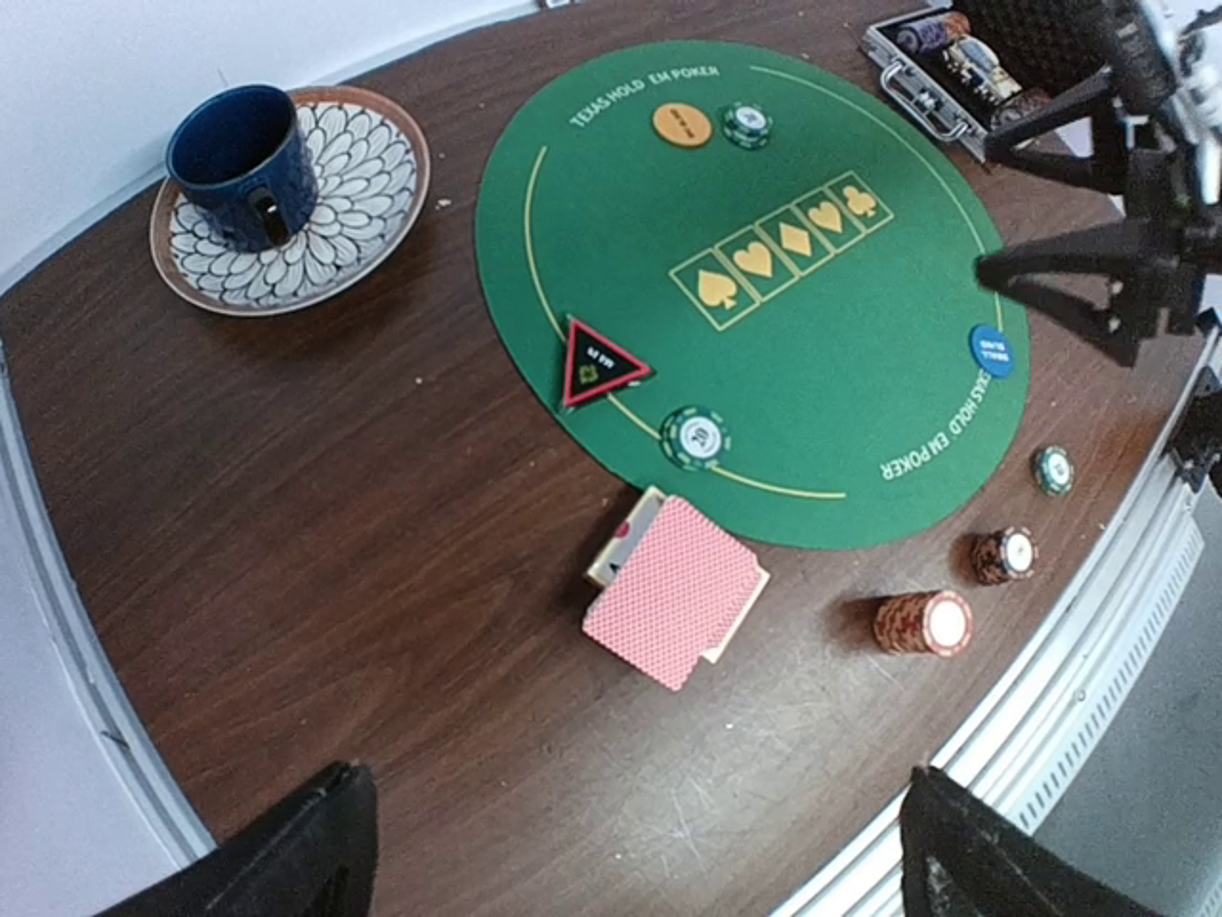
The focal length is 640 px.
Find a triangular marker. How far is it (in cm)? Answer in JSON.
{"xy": [600, 367], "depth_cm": 40.0}
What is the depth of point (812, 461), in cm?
42.4
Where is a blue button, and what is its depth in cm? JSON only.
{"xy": [990, 344], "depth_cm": 48.2}
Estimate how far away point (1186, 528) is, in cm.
49.7
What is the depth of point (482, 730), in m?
0.344
